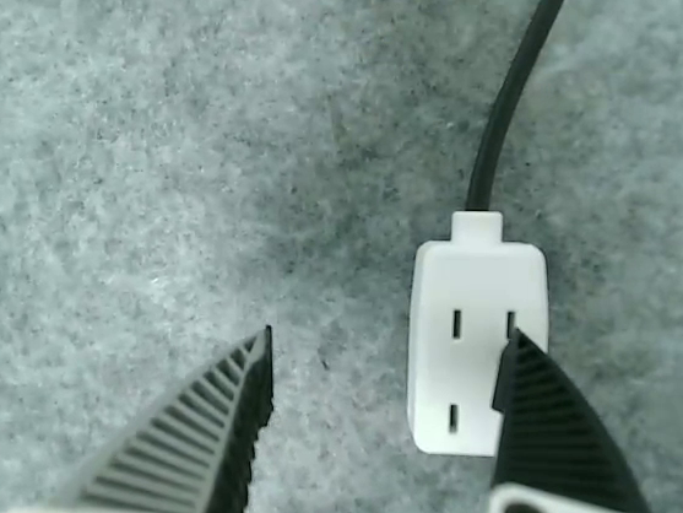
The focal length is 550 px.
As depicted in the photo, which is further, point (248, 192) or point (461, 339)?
point (248, 192)

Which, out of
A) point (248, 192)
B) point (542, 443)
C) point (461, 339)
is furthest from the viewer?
point (248, 192)

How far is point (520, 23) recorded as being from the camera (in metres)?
0.136

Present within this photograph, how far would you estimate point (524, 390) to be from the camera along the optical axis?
0.331 ft

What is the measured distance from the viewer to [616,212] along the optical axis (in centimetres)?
13.7

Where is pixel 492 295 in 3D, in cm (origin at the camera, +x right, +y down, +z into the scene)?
(3.4, 0.9, 12.4)

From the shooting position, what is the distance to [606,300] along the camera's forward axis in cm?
13.9

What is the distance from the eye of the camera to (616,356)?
0.459 feet

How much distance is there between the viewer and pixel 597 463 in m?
0.084

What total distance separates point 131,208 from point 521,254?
101 millimetres

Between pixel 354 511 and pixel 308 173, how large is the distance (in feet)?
0.300

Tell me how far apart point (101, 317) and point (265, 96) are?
75 mm

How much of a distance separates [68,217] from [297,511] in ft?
0.335

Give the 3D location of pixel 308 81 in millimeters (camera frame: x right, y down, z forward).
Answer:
(-8, -45, 142)

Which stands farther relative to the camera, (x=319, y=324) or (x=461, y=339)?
(x=319, y=324)

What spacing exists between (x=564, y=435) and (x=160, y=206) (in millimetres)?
111

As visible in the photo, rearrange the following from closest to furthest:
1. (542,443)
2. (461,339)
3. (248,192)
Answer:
(542,443), (461,339), (248,192)

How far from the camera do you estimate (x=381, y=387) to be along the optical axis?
0.146 m

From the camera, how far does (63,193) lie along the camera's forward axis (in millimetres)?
150

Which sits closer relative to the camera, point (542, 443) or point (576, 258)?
point (542, 443)

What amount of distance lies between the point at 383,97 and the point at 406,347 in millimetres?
64

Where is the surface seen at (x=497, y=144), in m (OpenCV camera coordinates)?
(0.038, -0.027, 0.136)

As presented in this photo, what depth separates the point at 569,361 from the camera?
0.463ft
